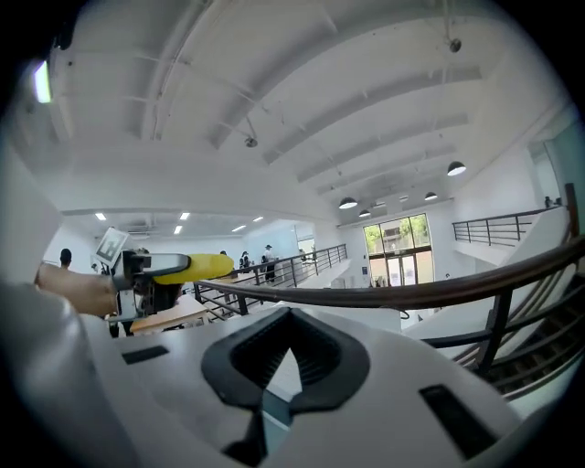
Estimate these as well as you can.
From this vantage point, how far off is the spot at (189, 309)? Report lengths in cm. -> Roughly 124.1 cm.
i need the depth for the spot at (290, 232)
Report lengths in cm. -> 555.5 cm, roughly.
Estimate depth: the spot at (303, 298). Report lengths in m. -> Looks like 0.570 m.
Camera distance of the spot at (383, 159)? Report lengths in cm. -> That's 366.3 cm.
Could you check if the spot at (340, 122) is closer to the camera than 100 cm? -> Nope.
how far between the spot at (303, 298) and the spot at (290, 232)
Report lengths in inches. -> 197.2 in
